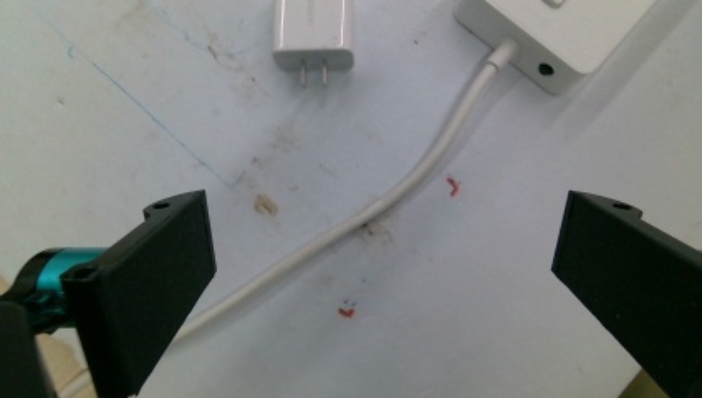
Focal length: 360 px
[INFO] the small white charger at pixel (317, 33) distance from lens (cm): 20.0
[INFO] which farther the rectangular white power strip at pixel (553, 37) or the white mat at pixel (125, 116): white mat
[INFO] depth at pixel (50, 153) (cm): 22.8
[INFO] pixel (182, 155) camera distance (cm): 22.4
[INFO] pixel (471, 65) depth (from camera) (cm): 22.2
[INFO] pixel (235, 100) depth estimate (cm): 22.6
[INFO] pixel (378, 291) z distance from camera (cm): 21.0
